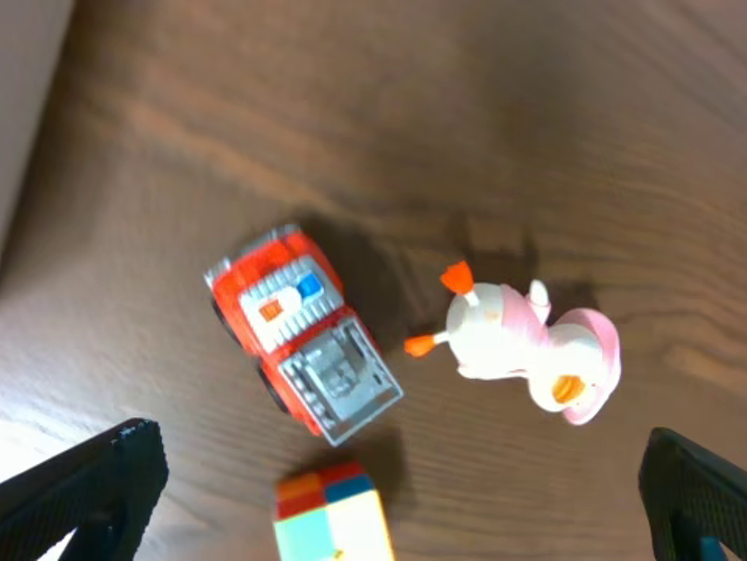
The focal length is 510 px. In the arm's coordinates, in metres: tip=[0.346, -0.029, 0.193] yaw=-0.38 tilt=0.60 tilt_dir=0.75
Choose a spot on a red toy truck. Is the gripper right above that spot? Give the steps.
Red toy truck: at (299, 328)
Where the gripper would land: (315, 391)
Offset right in the picture ≈ -0.006 m
Offset up in the picture ≈ 0.027 m
Picture right, in the arm's axes = (cos(yaw), sin(yaw)) = (cos(-0.38), sin(-0.38)) = (0.929, -0.371)
Picture up, in the arm's axes = (-sin(yaw), cos(yaw)) = (0.371, 0.929)
Move = offset right * picture right + offset up * picture up = -0.006 * (0.929, -0.371) + 0.027 * (0.371, 0.929) = (0.004, 0.027) m
Goal = tip + move = (0.346, -0.029) + (0.004, 0.027) = (0.350, -0.002) m
Distance to move = sqrt(0.004^2 + 0.027^2) = 0.027 m
Lined up (within 0.02 m)? 0.027 >= 0.02, so no
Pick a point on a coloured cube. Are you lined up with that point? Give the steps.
Coloured cube: at (335, 515)
Where the gripper would land: (315, 391)
Offset right in the picture ≈ 0.015 m
Offset up in the picture ≈ -0.063 m
Picture right, in the arm's axes = (cos(yaw), sin(yaw)) = (cos(-0.38), sin(-0.38)) = (0.929, -0.371)
Picture up, in the arm's axes = (-sin(yaw), cos(yaw)) = (0.371, 0.929)
Move = offset right * picture right + offset up * picture up = 0.015 * (0.929, -0.371) + (-0.063) * (0.371, 0.929) = (-0.009, -0.064) m
Goal = tip + move = (0.346, -0.029) + (-0.009, -0.064) = (0.337, -0.093) m
Distance to move = sqrt((-0.009)^2 + (-0.064)^2) = 0.065 m
Lined up (within 0.02 m)? 0.065 >= 0.02, so no
